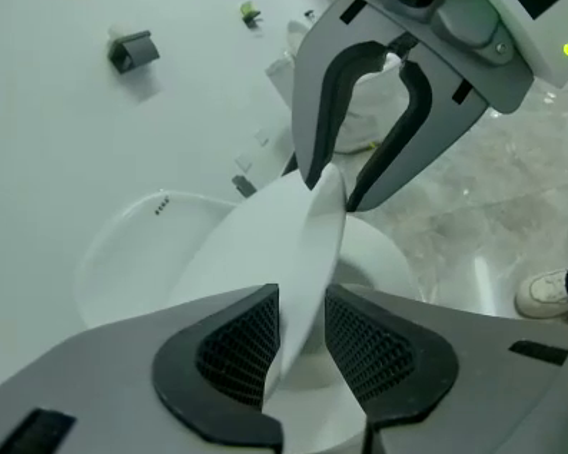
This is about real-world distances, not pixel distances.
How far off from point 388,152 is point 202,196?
0.475 metres

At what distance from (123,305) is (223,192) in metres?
0.699

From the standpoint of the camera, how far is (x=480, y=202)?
576mm

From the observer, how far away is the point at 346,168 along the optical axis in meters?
1.141

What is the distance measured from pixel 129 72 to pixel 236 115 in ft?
1.925

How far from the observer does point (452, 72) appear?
0.064 metres

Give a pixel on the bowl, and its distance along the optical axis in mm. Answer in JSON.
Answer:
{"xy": [128, 254], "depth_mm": 405}

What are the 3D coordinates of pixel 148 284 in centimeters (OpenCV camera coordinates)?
(-27.3, 12.5, 41.0)

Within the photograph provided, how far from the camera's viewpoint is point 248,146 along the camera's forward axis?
3.717ft

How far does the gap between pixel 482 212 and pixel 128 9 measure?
1645 millimetres

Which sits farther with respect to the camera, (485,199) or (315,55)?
(485,199)

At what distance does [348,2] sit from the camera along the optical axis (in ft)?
0.226

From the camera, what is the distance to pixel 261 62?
1.275 metres

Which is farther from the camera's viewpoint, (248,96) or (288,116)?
(288,116)

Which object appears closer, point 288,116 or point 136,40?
point 136,40

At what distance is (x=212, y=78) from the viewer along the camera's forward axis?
0.943 metres

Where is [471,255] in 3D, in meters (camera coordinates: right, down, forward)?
(0.547, 0.112, 0.524)

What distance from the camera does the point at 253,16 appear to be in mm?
1159
